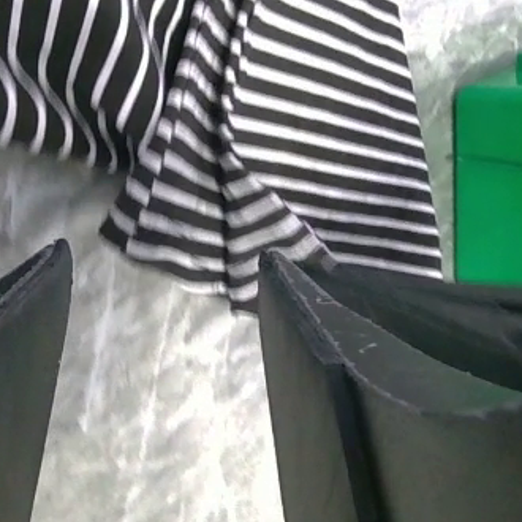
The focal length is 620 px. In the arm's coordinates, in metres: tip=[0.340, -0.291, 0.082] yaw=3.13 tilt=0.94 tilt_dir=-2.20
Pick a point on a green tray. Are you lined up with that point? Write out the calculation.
Green tray: pixel (511, 116)
Where the gripper would land if lowered straight down: (39, 213)
Error right in the image ≈ 0.235 m
Error up in the image ≈ 0.029 m
Image right, in the arm's axes = (cos(yaw), sin(yaw)) = (cos(3.13), sin(3.13)) = (-1.000, 0.012)
Image up, in the arm's axes = (-sin(yaw), cos(yaw)) = (-0.012, -1.000)
Move = error right × image right + error up × image up = 0.235 × (-1.000, 0.012) + 0.029 × (-0.012, -1.000) = (-0.235, -0.026) m
Target = tip + move = (0.340, -0.291) + (-0.235, -0.026) = (0.105, -0.317) m
Distance to move = √((-0.235)² + (-0.026)²) = 0.236 m
Lined up (within 0.02 m)? 0.236 ≥ 0.02, so no
